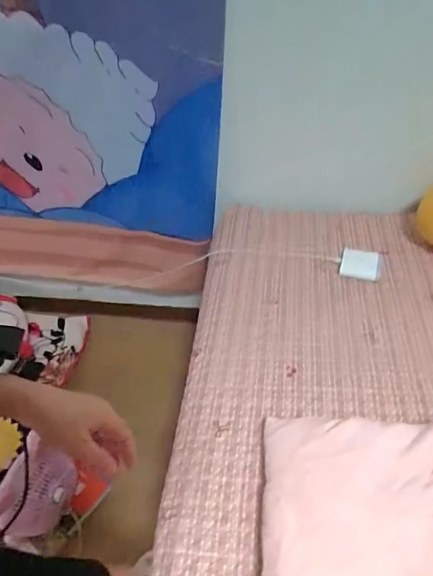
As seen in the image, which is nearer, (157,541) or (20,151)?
(157,541)

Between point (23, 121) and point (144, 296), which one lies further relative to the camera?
point (144, 296)

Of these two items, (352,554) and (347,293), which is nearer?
(352,554)

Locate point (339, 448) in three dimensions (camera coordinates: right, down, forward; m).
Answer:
(0.180, 0.234, 0.609)

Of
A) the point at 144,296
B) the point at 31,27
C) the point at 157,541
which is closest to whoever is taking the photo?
the point at 157,541

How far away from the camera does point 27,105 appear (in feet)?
3.35

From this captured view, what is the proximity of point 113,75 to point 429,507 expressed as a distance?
945mm

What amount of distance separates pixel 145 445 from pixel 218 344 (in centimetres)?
72.8

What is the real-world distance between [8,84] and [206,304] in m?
0.69

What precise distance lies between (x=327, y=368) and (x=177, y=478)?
0.35m

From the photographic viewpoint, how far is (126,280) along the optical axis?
4.663 feet

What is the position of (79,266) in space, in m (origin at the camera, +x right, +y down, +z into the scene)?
(-0.459, -0.073, 1.405)

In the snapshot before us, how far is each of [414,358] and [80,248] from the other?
1.02 meters

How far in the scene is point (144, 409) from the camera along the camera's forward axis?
1.53 meters

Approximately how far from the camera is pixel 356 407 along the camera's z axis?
0.77 m

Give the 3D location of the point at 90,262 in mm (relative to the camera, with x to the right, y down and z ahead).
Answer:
(-422, -84, 1401)

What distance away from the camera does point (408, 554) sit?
0.48 m

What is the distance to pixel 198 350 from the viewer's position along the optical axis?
35.02 inches

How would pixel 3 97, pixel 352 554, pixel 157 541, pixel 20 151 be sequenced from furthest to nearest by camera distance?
pixel 20 151 → pixel 3 97 → pixel 157 541 → pixel 352 554

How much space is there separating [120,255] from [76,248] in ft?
0.48

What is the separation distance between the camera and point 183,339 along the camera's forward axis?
1662 millimetres

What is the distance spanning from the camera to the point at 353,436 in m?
0.62

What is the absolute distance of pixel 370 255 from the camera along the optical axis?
3.428ft
